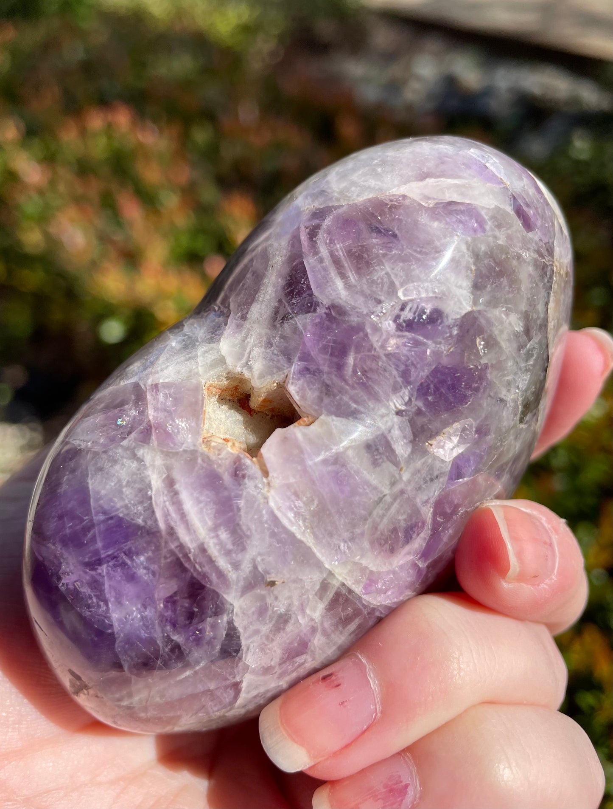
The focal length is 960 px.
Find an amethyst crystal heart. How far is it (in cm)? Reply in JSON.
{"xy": [300, 437], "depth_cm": 10.9}
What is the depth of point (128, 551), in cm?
10.8
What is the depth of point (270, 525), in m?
0.11
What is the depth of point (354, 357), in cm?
11.0
